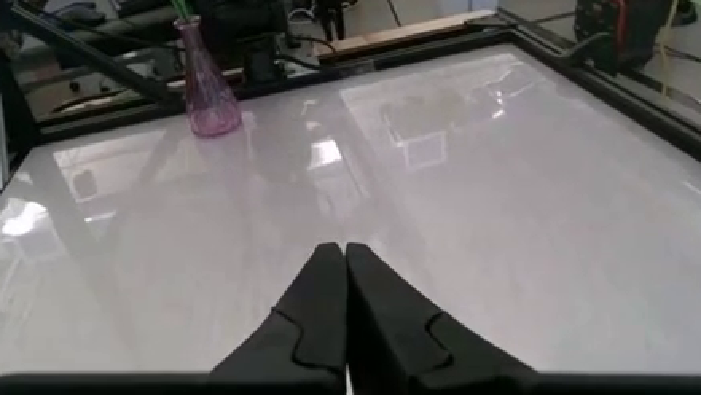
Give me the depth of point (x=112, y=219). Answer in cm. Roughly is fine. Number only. 53
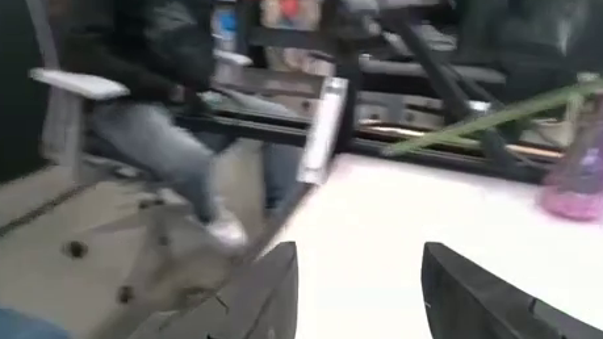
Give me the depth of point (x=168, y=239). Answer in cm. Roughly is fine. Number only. 191
